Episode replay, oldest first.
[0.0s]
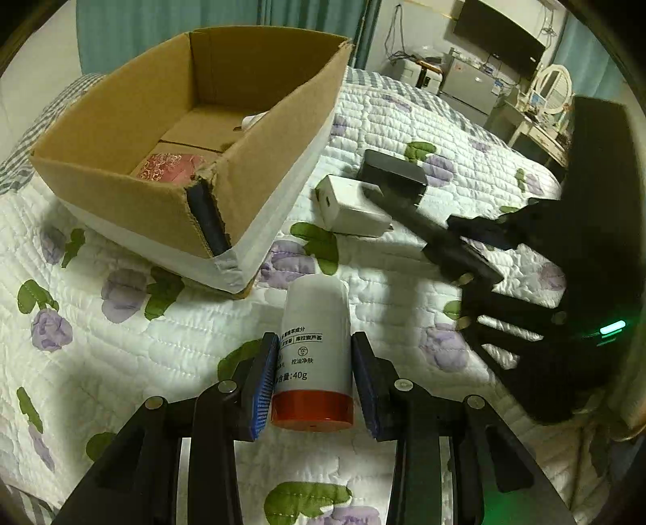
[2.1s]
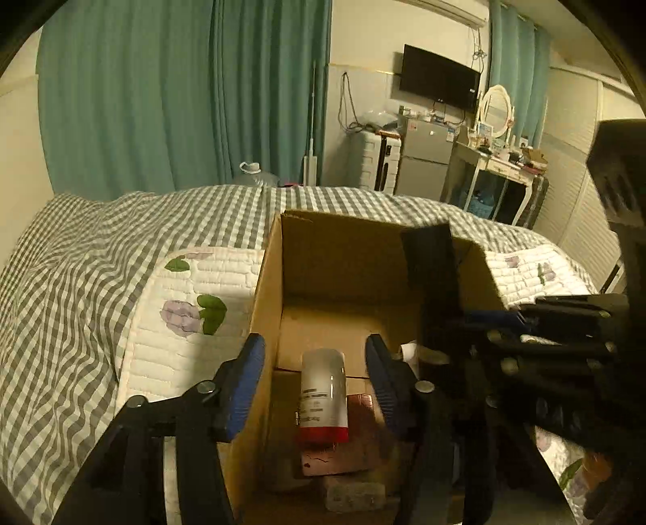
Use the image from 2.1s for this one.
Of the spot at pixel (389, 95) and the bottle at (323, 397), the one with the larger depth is the spot at pixel (389, 95).
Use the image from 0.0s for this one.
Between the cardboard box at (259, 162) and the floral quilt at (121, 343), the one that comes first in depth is the cardboard box.
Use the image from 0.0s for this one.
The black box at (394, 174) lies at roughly 20.5cm from the camera.
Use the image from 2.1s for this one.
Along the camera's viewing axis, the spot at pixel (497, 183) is 178.0cm out.
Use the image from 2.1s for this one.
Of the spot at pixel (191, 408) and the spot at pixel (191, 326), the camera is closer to the spot at pixel (191, 408).
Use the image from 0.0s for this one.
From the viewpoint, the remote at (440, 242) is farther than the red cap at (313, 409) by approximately 6.4cm.
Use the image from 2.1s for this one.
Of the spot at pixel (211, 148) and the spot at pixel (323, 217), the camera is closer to the spot at pixel (323, 217).
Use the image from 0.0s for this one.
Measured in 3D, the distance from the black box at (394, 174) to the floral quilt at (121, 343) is 25.5cm.
